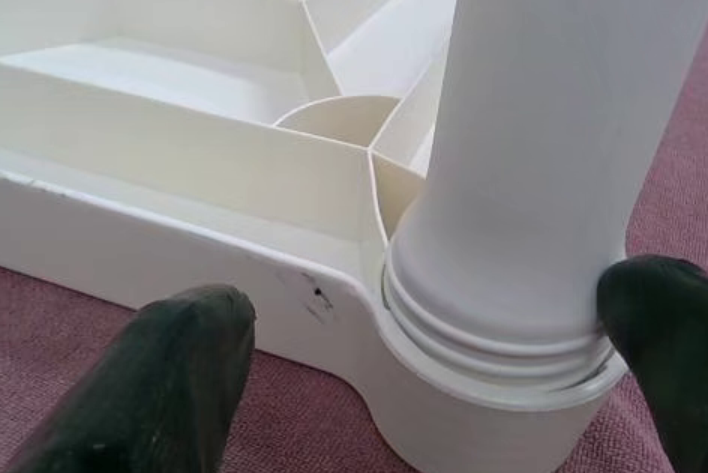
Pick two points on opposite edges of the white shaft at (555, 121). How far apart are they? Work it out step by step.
Actual size ≈ 3.4 cm
Endpoints: (444, 85), (652, 153)
Size in the image = sqrt((652 - 444)^2 + (153 - 85)^2) = 219 px
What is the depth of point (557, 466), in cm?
13.4
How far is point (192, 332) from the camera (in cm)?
7.7
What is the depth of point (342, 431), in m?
0.14
